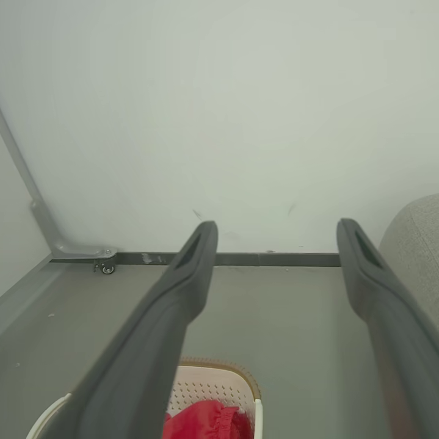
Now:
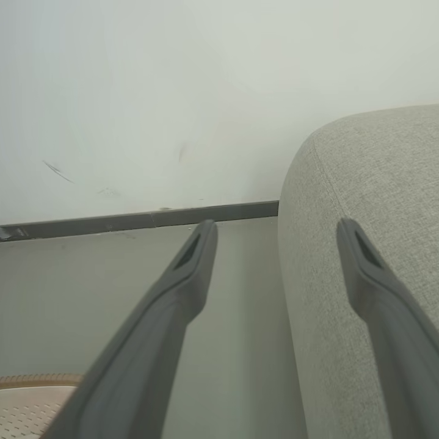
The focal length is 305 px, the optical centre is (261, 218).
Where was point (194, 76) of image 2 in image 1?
[310, 154]
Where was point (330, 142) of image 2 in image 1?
[425, 214]
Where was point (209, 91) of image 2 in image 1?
[320, 165]
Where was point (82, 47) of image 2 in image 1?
[235, 134]
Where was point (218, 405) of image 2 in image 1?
[315, 416]
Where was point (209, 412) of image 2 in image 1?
[308, 420]
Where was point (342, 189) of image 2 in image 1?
[435, 249]
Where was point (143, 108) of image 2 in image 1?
[268, 175]
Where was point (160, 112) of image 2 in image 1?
[280, 178]
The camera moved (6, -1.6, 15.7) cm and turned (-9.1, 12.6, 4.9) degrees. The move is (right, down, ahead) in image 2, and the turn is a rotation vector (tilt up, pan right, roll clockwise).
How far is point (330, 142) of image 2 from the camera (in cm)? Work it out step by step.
Match in image 1: (425, 214)
Lens distortion: small
Without the rotation = (425, 214) rotated by (9.1, -12.6, -4.9) degrees = (346, 157)
Shift in x = 346 - 330 = 16 px
Pixels from centre = 346 - 261 = 85 px
Depth = (focal length * move right - pixels from centre * move ahead) / shift = (305 * 6 - 85 * 15.7) / 16 = (1830 - 1334.5) / 16 = 495.5 / 16 = 31.0 cm
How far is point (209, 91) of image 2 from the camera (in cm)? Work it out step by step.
Match in image 1: (320, 165)
Lens distortion: small
Without the rotation = (320, 165) rotated by (9.1, -12.6, -4.9) degrees = (246, 112)
Shift in x = 246 - 209 = 37 px
Pixels from centre = 246 - 261 = -15 px
Depth = (focal length * move right - pixels from centre * move ahead) / shift = (305 * 6 - (-15) * 15.7) / 37 = (1830 - (-235.5)) / 37 = 2065.5 / 37 = 55.8 cm
